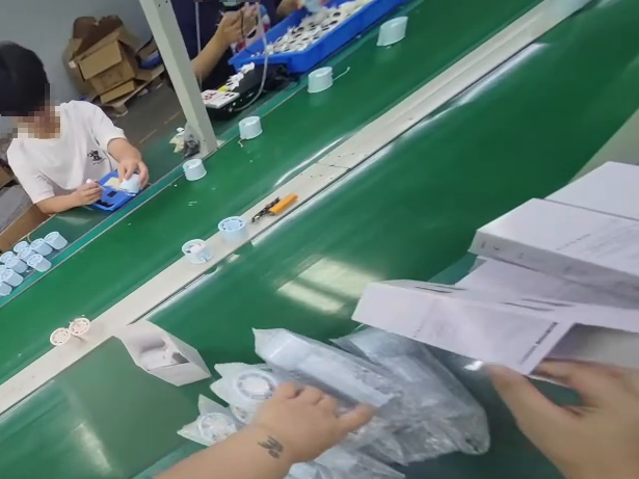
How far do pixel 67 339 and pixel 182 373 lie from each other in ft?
0.929

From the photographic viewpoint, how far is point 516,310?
0.504 metres

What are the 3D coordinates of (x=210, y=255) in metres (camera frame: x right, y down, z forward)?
(-0.190, 0.032, 0.790)

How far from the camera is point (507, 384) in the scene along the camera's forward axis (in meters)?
0.459

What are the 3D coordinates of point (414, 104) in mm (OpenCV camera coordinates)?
(174, -404, 1160)

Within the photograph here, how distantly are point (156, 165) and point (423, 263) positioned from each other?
2.597 ft

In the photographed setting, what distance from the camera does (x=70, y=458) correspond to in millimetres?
443

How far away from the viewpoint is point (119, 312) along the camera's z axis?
0.650 meters

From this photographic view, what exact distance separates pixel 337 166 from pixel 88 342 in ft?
2.585

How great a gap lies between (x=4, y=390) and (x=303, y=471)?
24.72 inches

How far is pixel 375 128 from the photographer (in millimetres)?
1103

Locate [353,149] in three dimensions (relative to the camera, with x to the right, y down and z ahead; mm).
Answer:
(63, -271, 1043)

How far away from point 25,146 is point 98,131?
10.31 inches

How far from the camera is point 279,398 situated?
445 mm

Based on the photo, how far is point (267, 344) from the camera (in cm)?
52.4

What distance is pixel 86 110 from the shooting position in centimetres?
104.0

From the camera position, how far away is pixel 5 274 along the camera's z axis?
0.720 meters

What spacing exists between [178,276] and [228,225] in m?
0.184
